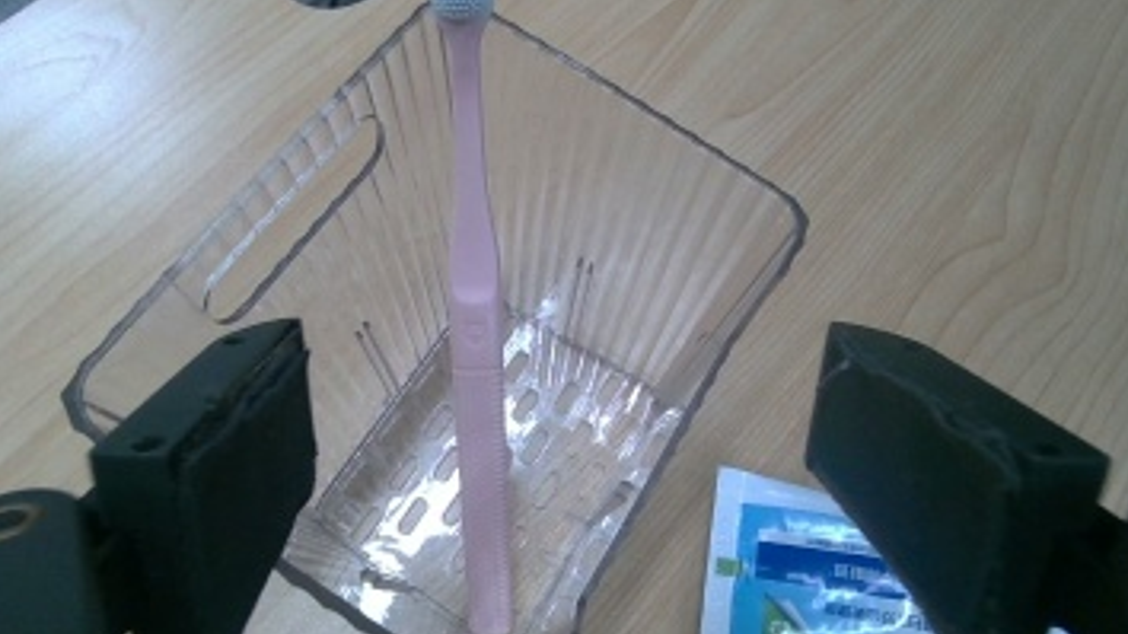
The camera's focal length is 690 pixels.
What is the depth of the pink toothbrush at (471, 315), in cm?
16.2
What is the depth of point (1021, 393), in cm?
23.6
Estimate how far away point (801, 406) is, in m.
0.233
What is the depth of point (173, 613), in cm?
7.5
